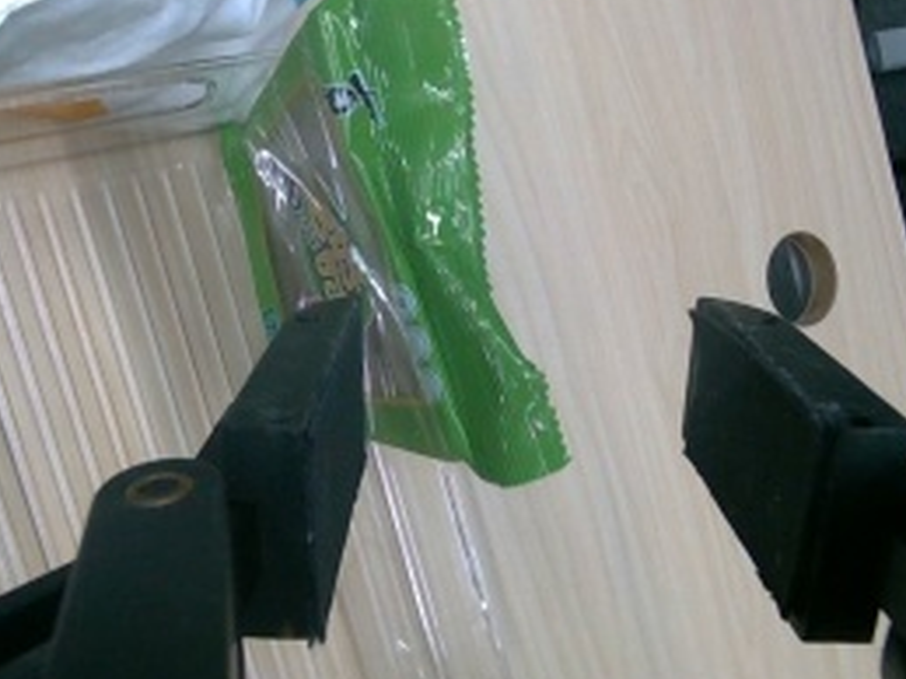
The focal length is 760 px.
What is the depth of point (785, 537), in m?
0.08
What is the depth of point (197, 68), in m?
0.24
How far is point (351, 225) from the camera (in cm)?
17.9
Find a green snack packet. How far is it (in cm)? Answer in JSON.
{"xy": [351, 159], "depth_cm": 16.5}
